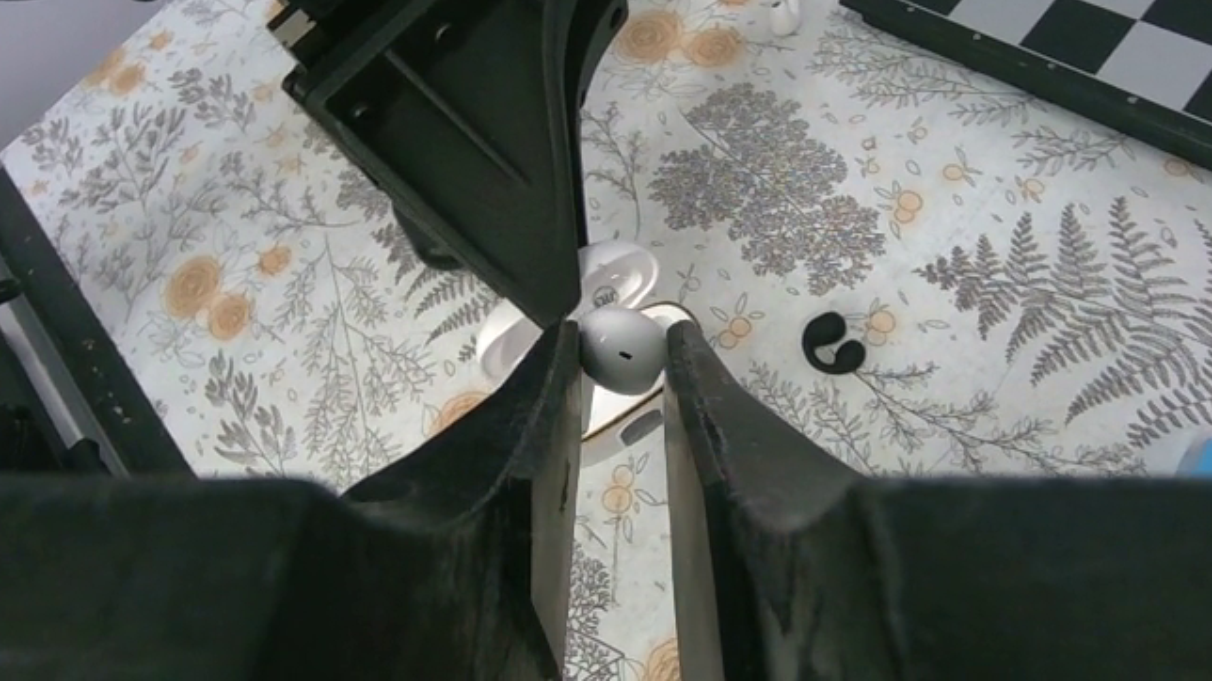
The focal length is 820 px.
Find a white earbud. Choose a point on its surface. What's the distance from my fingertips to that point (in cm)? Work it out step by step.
Where the fingertips would meet: pixel (622, 339), depth ~ 14.9 cm
White earbud: pixel (621, 333), depth ~ 14.4 cm
Ahead = object depth - fingertip depth = 14.4 - 14.9 = -0.5 cm
Right of the fingertips ~ 0.0 cm
Down from the fingertips ~ -0.2 cm
Total distance = sqrt(ahead**2 + right**2 + down**2) = sqrt((-0.5)**2 + 0.0**2 + (-0.2)**2) = 0.5 cm
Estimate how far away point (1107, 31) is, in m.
0.358
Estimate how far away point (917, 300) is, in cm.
34.6
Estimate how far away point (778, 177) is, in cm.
39.5
